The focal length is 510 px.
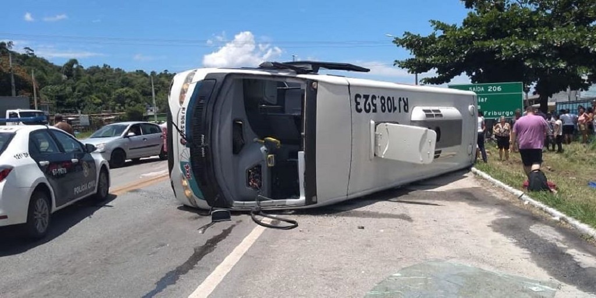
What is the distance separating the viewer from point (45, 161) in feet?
23.3

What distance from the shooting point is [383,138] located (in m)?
9.12

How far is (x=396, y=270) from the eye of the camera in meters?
5.51

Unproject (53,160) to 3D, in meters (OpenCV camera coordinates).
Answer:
(-3.52, 0.17, 7.39)

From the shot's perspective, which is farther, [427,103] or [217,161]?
[427,103]

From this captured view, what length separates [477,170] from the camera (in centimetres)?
1321

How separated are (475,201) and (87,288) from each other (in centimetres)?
720

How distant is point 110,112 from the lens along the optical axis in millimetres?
74812

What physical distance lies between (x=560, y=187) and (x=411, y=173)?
324 cm

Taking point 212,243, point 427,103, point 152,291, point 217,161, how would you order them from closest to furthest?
point 152,291, point 212,243, point 217,161, point 427,103

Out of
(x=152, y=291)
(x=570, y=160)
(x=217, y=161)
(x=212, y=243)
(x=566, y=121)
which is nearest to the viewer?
(x=152, y=291)

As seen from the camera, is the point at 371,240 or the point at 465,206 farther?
the point at 465,206

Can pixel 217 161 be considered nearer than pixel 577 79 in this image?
Yes

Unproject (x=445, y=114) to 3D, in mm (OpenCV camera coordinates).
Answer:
(3313, -765, 11555)

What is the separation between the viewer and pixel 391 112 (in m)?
9.76

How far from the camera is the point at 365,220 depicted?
8008mm

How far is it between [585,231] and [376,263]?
3.19 metres

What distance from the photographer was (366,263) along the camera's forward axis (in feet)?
19.0

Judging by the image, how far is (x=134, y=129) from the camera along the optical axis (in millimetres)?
17609

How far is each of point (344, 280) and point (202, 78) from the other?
401 cm

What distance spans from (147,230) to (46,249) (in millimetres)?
1373

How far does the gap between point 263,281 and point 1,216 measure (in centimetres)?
335

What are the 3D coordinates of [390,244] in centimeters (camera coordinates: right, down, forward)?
(119, 122, 662)
